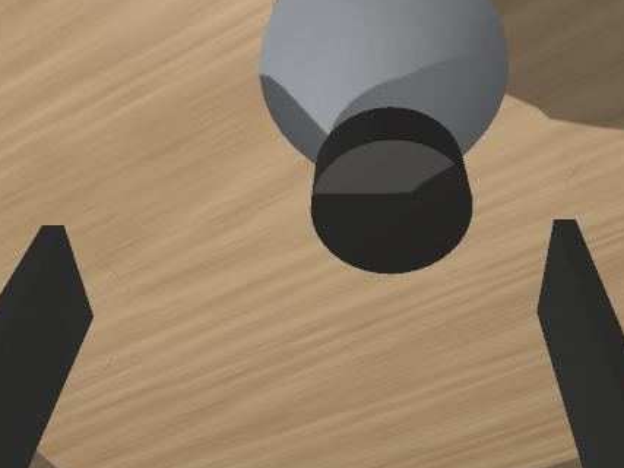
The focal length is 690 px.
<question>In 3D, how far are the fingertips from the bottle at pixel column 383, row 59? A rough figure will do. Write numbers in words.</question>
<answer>forty-six millimetres</answer>
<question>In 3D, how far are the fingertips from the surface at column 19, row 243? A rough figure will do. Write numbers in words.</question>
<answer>three hundred fifteen millimetres</answer>
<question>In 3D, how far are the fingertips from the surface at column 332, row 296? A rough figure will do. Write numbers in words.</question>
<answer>two hundred eighty-one millimetres</answer>
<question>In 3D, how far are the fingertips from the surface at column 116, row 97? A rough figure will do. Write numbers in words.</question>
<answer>two hundred forty-three millimetres</answer>
